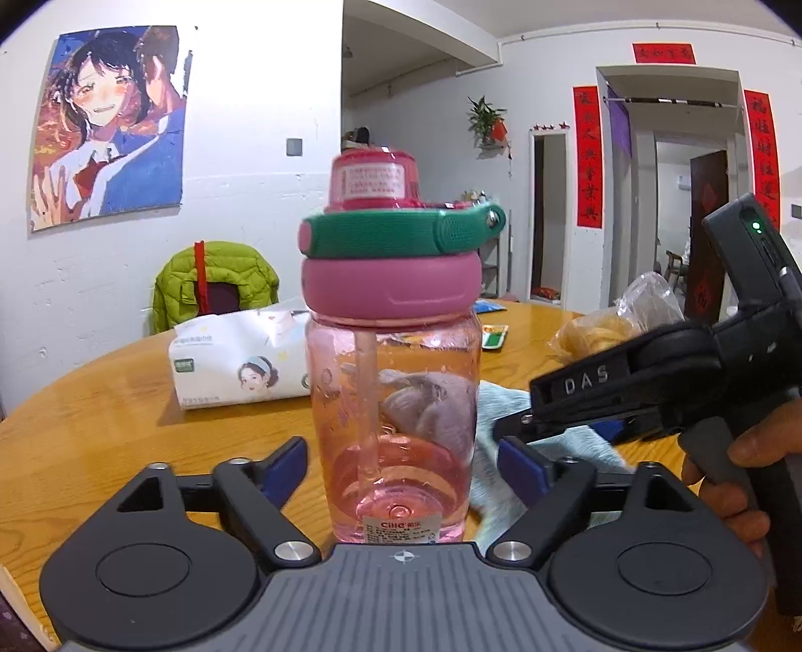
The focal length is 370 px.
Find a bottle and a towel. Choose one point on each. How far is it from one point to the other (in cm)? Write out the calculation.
Bottle: at (394, 331), depth: about 12.5 cm
Towel: at (499, 508), depth: about 19.3 cm
Offset across the image: about 11.0 cm
Depth offset = 19.3 - 12.5 = 6.8 cm
Total distance = sqrt(offset across the image^2 + depth offset^2) = sqrt(11.0^2 + 6.8^2) = 12.9 cm
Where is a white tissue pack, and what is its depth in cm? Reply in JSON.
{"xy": [249, 356], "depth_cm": 33.1}
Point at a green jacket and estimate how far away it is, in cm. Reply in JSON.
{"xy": [232, 263], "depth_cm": 133.5}
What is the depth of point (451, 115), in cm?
288.6
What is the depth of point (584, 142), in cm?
223.4
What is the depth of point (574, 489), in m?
0.08
